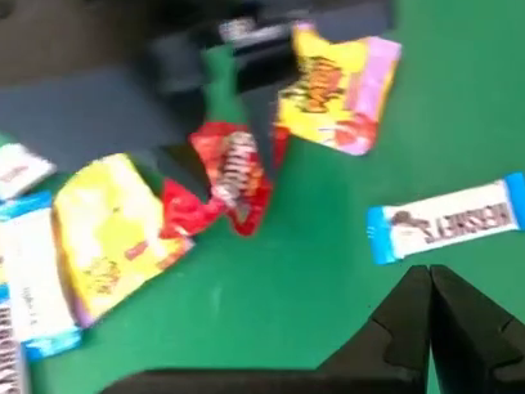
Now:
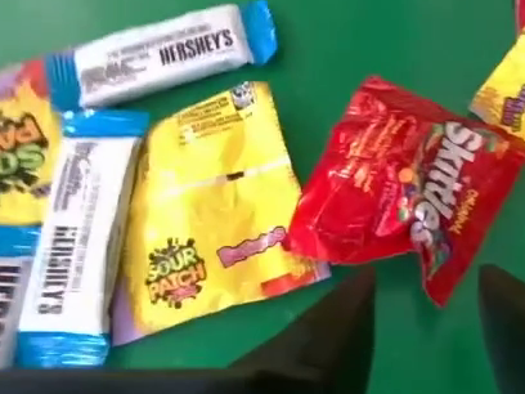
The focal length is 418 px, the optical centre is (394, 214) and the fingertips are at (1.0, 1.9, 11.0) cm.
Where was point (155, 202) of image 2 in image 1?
[74, 241]
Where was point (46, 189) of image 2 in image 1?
[1, 258]
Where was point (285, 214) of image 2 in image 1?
[157, 220]
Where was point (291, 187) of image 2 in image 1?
[154, 204]
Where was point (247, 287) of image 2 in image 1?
[149, 268]
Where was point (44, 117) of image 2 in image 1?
out of view
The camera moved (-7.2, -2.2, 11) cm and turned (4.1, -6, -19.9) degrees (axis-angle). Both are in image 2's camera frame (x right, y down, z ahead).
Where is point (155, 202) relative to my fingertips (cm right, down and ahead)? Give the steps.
Same point in image 1: (74, 241)
Lens distortion: small
Corrected for the turn = (74, 241) rotated by (-4.1, 6, 19.9) degrees = (142, 172)
Parallax in y = 172 − 202 = -30 px
Pixels from centre = 172 − 214 = -42 px
Depth = (focal length × move down − pixels from centre × move ahead) / parallax = (418 × (-2.2) − (-42) × 11) / (-30) = (-919.6 − (-462)) / (-30) = -457.6 / (-30) = 15.3 cm
Right of the camera = (x − centre x) × depth / focal length = (155 − 394) × 15.3 / 418 = -8.7 cm
Down from the camera = (y − centre y) × depth / focal length = (202 − 214) × 15.3 / 418 = -0.4 cm
Offset = (right, down, depth) − fingertips = (-8.7, -0.4, 15.3) − (1.0, 1.9, 11.0) = (-9.7, -2.3, 4.3) cm
Between the fingers? no
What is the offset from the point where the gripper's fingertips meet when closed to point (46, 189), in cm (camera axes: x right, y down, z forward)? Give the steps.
Same point in image 1: (1, 258)
Lens distortion: small, but the point shifts too little to triangulate reliably
Depth ≈ 15.5 cm
Right of the camera ≈ -13.1 cm
Down from the camera ≈ -0.9 cm
Offset = (right, down, depth) − fingertips = (-13.1, -0.9, 15.5) − (1.0, 1.9, 11.0) = (-14.1, -2.8, 4.5) cm
Between the fingers? no
